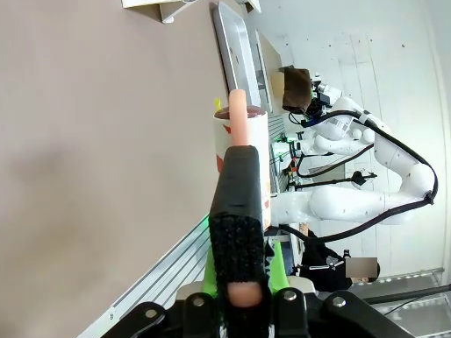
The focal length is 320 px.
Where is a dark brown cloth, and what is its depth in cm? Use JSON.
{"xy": [297, 96], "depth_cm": 93.5}
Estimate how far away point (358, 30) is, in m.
3.470
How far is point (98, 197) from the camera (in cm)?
32.0
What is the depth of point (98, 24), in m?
0.333
